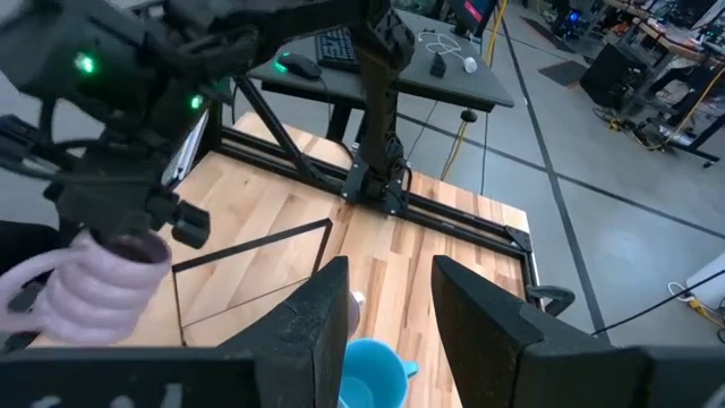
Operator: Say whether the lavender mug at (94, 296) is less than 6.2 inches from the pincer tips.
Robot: No.
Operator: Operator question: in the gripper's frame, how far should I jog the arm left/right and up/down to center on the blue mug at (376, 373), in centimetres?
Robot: Right: 0.9 centimetres; down: 28.9 centimetres.
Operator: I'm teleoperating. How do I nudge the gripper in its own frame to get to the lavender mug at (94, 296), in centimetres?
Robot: Left: 24.5 centimetres; down: 13.0 centimetres; forward: 17.5 centimetres.
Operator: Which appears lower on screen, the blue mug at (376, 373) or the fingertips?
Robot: The blue mug at (376, 373).
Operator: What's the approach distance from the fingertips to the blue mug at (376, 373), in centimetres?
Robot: 24.8 centimetres.
